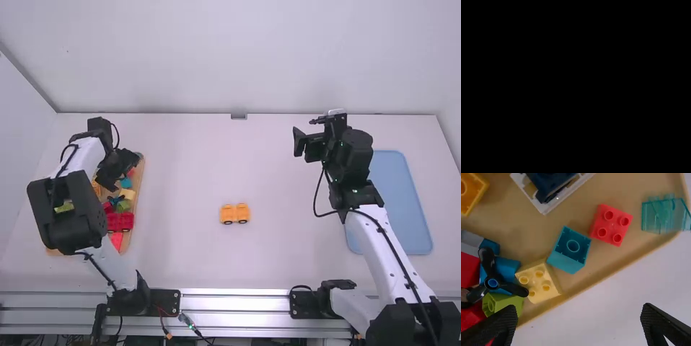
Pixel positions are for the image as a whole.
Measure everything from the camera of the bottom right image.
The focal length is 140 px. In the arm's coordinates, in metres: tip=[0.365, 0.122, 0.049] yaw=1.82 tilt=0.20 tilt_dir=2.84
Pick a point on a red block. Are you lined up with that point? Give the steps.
Red block: at (611, 225)
Spot straight below the gripper: (573, 272)
Error right in the image ≈ 0.036 m
Error up in the image ≈ 0.055 m
Image right, in the arm's axes = (cos(yaw), sin(yaw)) = (cos(1.82), sin(1.82)) = (-0.247, 0.969)
Image up, in the arm's axes = (-sin(yaw), cos(yaw)) = (-0.969, -0.247)
Move = error right · image right + error up · image up = 0.036 · (-0.247, 0.969) + 0.055 · (-0.969, -0.247) = (-0.062, 0.021) m
Goal = tip + move = (0.365, 0.122) + (-0.062, 0.021) = (0.303, 0.143) m
Distance to move = √((-0.062)² + 0.021²) = 0.065 m
Lined up (within 0.02 m)? 0.065 ≥ 0.02, so no
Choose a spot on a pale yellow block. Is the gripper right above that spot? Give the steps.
Pale yellow block: at (539, 282)
Spot straight below the gripper: (573, 272)
Error right in the image ≈ -0.036 m
Error up in the image ≈ -0.001 m
Image right, in the arm's axes = (cos(yaw), sin(yaw)) = (cos(1.82), sin(1.82)) = (-0.247, 0.969)
Image up, in the arm's axes = (-sin(yaw), cos(yaw)) = (-0.969, -0.247)
Move = error right · image right + error up · image up = -0.036 · (-0.247, 0.969) + (-0.001) · (-0.969, -0.247) = (0.010, -0.035) m
Goal = tip + move = (0.365, 0.122) + (0.010, -0.035) = (0.375, 0.087) m
Distance to move = √(0.010² + (-0.035)²) = 0.036 m
Lined up (within 0.02 m)? 0.036 ≥ 0.02, so no
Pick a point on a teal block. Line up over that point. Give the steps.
Teal block: at (569, 254)
Spot straight below the gripper: (573, 272)
Error right in the image ≈ -0.004 m
Error up in the image ≈ 0.028 m
Image right, in the arm's axes = (cos(yaw), sin(yaw)) = (cos(1.82), sin(1.82)) = (-0.247, 0.969)
Image up, in the arm's axes = (-sin(yaw), cos(yaw)) = (-0.969, -0.247)
Move = error right · image right + error up · image up = -0.004 · (-0.247, 0.969) + 0.028 · (-0.969, -0.247) = (-0.026, -0.011) m
Goal = tip + move = (0.365, 0.122) + (-0.026, -0.011) = (0.339, 0.111) m
Distance to move = √((-0.026)² + (-0.011)²) = 0.028 m
Already lined up (within 0.02 m)? 0.028 ≥ 0.02, so no
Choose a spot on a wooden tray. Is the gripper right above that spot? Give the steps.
Wooden tray: at (604, 275)
Spot straight below the gripper: (573, 272)
Error right in the image ≈ 0.036 m
Error up in the image ≈ -0.003 m
Image right, in the arm's axes = (cos(yaw), sin(yaw)) = (cos(1.82), sin(1.82)) = (-0.247, 0.969)
Image up, in the arm's axes = (-sin(yaw), cos(yaw)) = (-0.969, -0.247)
Move = error right · image right + error up · image up = 0.036 · (-0.247, 0.969) + (-0.003) · (-0.969, -0.247) = (-0.006, 0.036) m
Goal = tip + move = (0.365, 0.122) + (-0.006, 0.036) = (0.359, 0.158) m
Distance to move = √((-0.006)² + 0.036²) = 0.036 m
Lined up (within 0.02 m)? 0.036 ≥ 0.02, so no
